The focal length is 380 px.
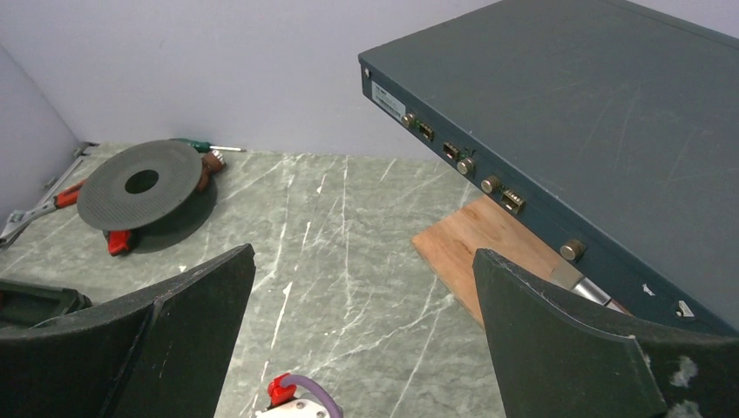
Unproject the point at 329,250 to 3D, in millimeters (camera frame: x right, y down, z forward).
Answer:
(-73, 68, 595)

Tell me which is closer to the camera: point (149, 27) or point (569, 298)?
point (569, 298)

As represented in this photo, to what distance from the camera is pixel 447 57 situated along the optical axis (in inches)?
13.15

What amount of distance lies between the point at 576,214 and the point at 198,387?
0.209 metres

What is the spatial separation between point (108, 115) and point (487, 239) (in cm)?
76.8

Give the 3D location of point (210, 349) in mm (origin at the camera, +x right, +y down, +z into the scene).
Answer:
(-49, 42, 112)

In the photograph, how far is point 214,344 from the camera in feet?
0.379

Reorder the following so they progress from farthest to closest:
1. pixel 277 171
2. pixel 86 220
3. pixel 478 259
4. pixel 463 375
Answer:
pixel 277 171 → pixel 86 220 → pixel 463 375 → pixel 478 259

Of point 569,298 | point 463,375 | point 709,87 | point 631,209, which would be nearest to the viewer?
point 569,298

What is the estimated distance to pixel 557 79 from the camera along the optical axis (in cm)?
30.7

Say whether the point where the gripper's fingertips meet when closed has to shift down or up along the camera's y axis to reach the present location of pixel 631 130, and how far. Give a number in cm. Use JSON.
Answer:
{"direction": "up", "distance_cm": 7.3}

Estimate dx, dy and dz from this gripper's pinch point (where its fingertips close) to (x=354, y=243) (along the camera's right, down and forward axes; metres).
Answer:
(-0.029, 0.039, 0.451)

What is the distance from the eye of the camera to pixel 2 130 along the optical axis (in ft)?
2.216

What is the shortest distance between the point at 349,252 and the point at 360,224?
0.182ft

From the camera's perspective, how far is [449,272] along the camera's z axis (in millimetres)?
547

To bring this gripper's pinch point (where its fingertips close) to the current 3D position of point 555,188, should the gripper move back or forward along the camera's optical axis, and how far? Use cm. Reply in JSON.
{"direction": "forward", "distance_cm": 8.4}

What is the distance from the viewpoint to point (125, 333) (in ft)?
0.246

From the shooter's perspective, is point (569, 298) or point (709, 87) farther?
point (709, 87)

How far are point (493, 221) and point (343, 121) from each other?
0.307 metres

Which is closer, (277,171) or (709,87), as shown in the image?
(709,87)

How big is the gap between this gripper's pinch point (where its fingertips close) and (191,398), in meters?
0.073

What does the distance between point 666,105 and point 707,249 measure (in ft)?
0.435

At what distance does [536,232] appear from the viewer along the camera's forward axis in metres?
0.255

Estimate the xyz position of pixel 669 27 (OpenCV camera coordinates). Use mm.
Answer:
(280, -172, 357)

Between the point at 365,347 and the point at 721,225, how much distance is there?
0.395 m

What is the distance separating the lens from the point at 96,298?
56.6 cm

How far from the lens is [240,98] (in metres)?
0.667
